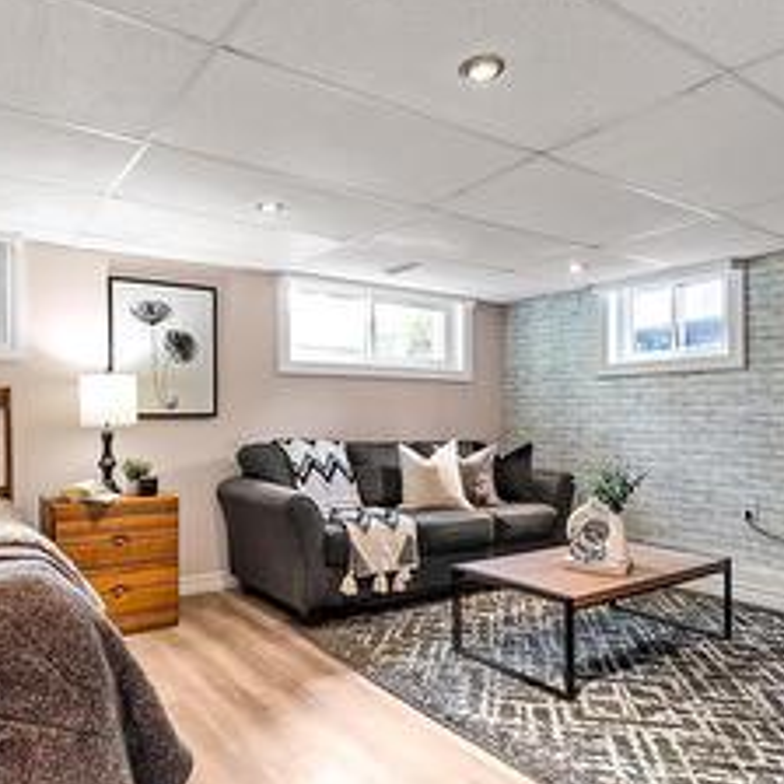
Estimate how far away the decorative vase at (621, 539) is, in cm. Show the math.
Edges: (621, 513), (622, 574)
Physical size ≈ 27.7 cm
Size in the image = sqrt((622 - 621)^2 + (574 - 513)^2) = 61 px
Focal length ≈ 620 px
Distance = focal length * physical size / size in the image = 620 * 27.7 / 61 = 281.5 cm
